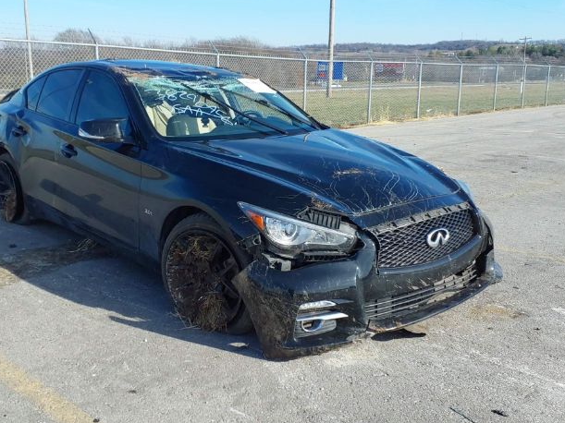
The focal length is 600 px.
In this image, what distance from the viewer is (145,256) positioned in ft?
13.3

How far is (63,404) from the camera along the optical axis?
290 cm

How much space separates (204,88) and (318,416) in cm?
283

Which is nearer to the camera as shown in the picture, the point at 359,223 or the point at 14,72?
the point at 359,223

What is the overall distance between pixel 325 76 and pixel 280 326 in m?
21.2

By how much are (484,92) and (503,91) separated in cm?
161

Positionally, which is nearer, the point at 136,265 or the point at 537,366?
the point at 537,366

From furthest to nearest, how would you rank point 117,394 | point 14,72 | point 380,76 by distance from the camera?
1. point 380,76
2. point 14,72
3. point 117,394

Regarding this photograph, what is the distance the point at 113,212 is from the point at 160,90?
98 centimetres

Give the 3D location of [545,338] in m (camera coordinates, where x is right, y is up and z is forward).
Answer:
(1.61, -0.78, 3.81)

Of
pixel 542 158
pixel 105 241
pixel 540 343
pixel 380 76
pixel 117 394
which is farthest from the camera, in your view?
pixel 380 76

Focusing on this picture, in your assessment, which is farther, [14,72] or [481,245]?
[14,72]

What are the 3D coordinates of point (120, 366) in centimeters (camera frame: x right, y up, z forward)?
(-88, -84, 328)

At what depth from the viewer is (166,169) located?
381 centimetres

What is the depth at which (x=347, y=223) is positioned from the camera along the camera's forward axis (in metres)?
3.29

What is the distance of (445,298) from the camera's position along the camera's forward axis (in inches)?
145

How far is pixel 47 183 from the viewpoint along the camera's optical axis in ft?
16.6

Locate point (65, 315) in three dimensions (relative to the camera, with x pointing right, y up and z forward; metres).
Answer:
(-1.41, -0.68, 3.89)

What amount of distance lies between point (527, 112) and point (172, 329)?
2411 centimetres

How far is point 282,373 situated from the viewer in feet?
10.7

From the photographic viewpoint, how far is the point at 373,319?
3.29 meters

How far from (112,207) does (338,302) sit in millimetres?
1945

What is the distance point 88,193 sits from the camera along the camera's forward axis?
14.8 ft
